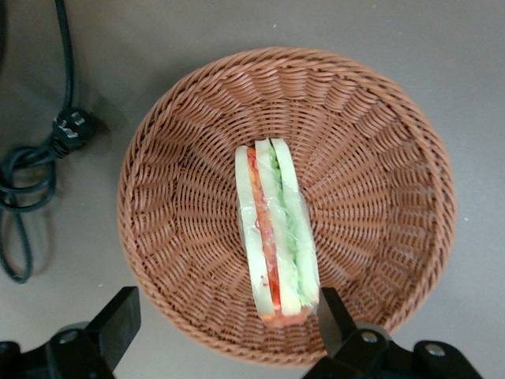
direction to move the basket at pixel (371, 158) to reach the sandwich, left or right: left
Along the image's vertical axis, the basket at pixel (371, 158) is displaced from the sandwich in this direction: up.
